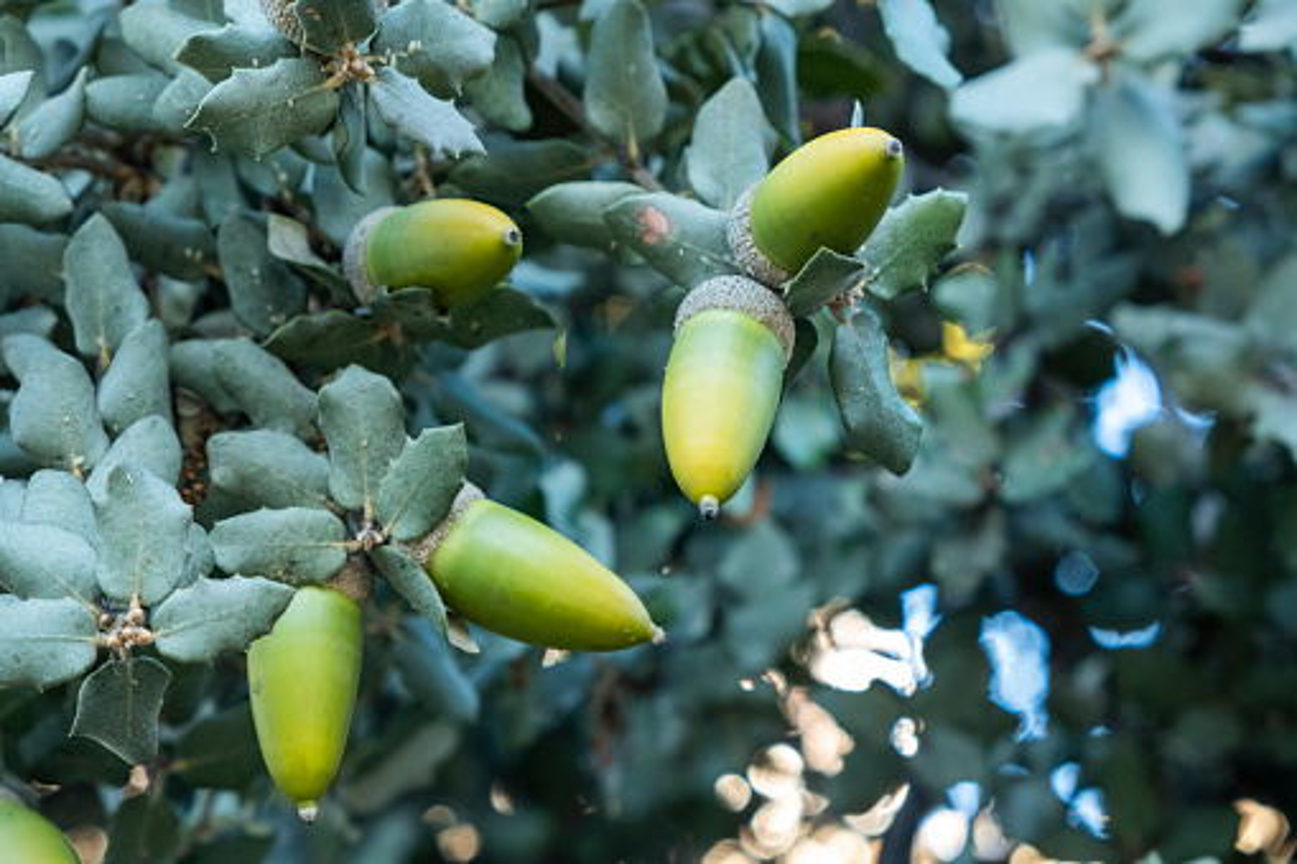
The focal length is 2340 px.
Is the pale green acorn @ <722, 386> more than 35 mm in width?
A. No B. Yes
A
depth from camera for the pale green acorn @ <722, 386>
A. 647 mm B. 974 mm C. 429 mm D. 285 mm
D
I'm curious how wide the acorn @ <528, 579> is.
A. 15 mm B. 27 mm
A
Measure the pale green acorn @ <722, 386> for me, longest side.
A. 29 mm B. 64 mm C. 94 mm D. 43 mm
A
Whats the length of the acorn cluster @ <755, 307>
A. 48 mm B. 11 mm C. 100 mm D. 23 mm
A
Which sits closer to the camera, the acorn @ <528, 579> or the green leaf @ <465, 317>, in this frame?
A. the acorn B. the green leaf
A
